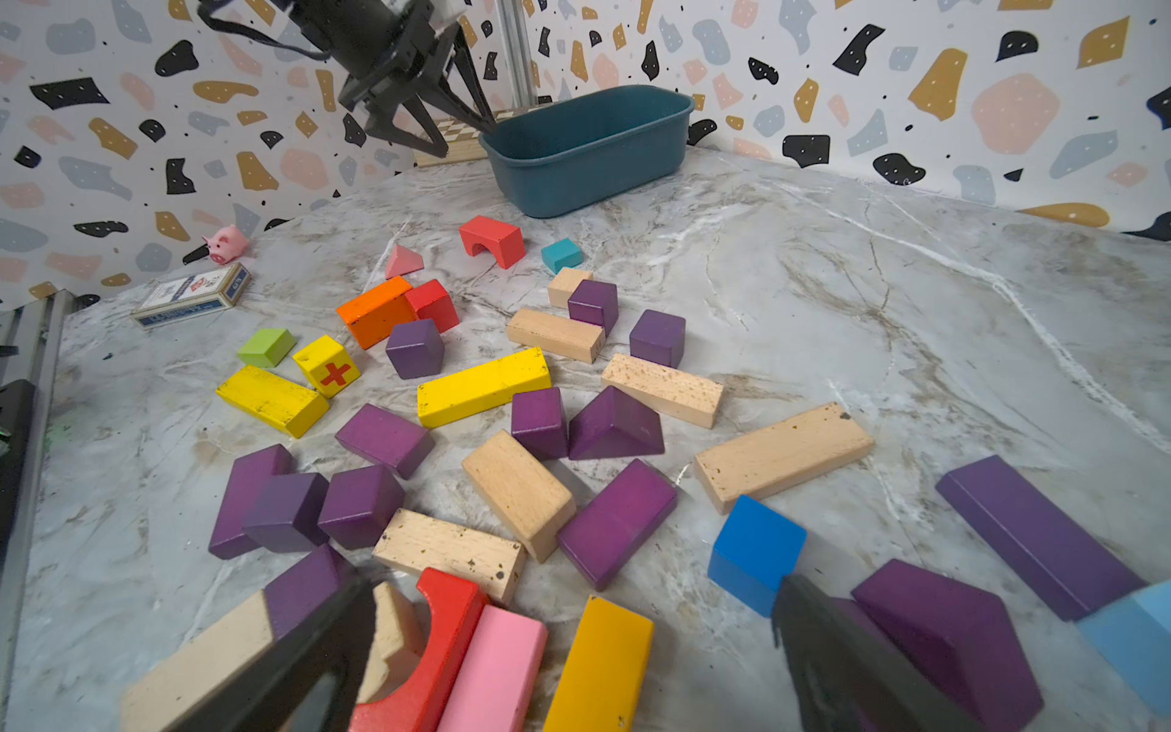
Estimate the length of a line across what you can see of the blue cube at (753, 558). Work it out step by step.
Physical size ≈ 3.9 cm
Edges: (734, 595), (777, 513)
Size in pixels = √((777 − 734)² + (595 − 513)²) = 93 px
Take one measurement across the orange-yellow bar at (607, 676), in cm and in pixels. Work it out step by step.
Physical size ≈ 3.0 cm
Edges: (566, 662), (640, 688)
Size in pixels = √((640 − 566)² + (688 − 662)²) = 78 px
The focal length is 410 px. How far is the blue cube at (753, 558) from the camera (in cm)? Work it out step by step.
Distance = focal length × physical size / size in pixels = 410 × 3.9 / 93 = 17.2 cm
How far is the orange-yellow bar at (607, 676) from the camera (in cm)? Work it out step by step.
Distance = focal length × physical size / size in pixels = 410 × 3.0 / 78 = 15.8 cm
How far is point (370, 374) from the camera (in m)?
0.33
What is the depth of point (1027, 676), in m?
0.15
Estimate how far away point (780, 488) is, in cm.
21.4
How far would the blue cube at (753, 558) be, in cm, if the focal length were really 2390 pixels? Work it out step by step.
Distance = focal length × physical size / size in pixels = 2390 × 3.9 / 93 = 100.2 cm
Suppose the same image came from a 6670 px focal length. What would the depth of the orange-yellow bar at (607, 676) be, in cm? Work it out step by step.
Distance = focal length × physical size / size in pixels = 6670 × 3.0 / 78 = 256.5 cm
